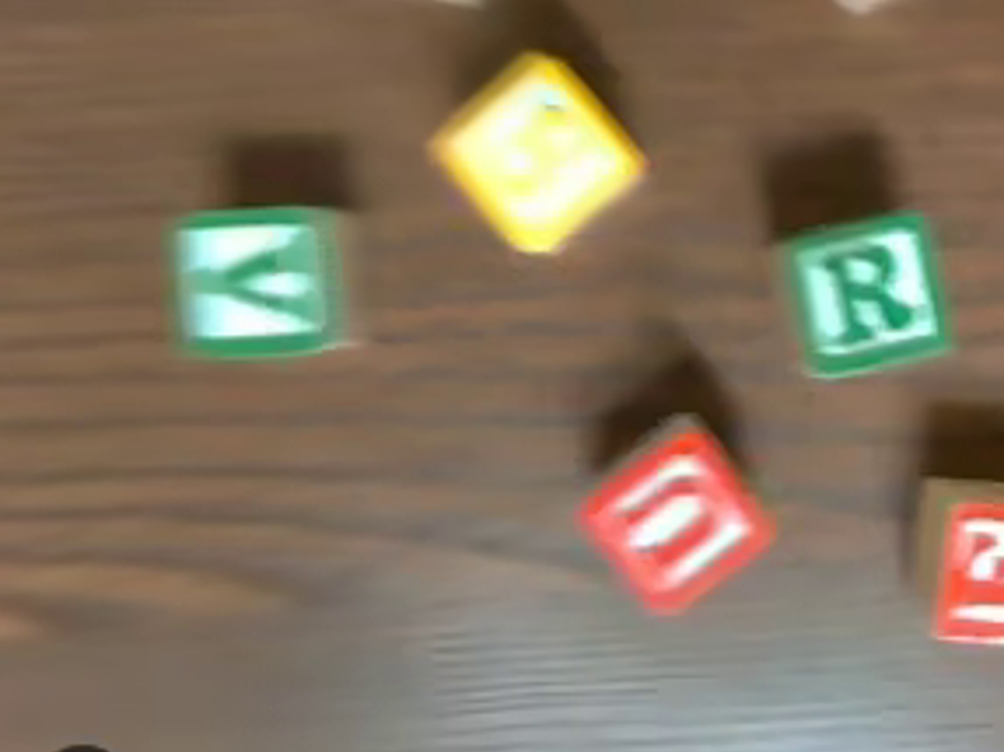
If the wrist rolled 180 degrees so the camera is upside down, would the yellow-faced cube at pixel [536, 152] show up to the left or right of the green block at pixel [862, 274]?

Right.

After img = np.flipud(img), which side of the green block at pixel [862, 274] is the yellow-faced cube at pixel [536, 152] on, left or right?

Left.

